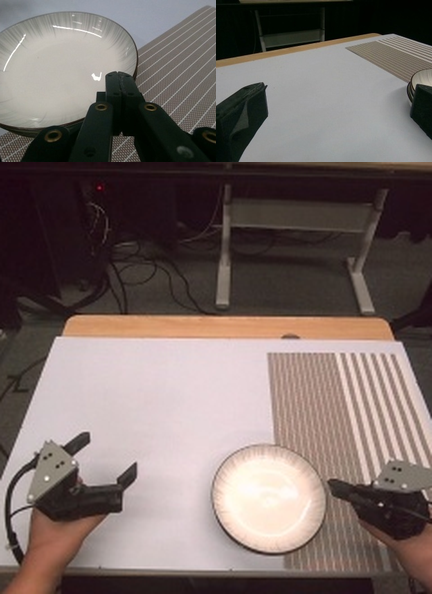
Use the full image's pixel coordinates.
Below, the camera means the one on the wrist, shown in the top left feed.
Input: For this image, determine the depth of the plate seen at (x=47, y=67).
Output: ~0.206 metres
Input: what is distance between the plate seen at (x=47, y=67) and pixel (x=3, y=37)
Output: ~0.075 metres
Input: What's the depth of pixel (x=109, y=46) in this frame?
Output: ~0.216 metres
Input: I'd like to know the distance between pixel (x=142, y=135) and pixel (x=171, y=102).
Output: ~0.126 metres
Input: Is pixel (x=171, y=102) nearer than 0.4 metres to the camera or not? (Y/N)
Output: Y
Input: Please tell me the depth of pixel (x=177, y=63) as seen from the camera.
Output: ~0.218 metres
Input: Tell me the distance between the camera and pixel (x=142, y=135).
Output: ~0.068 metres
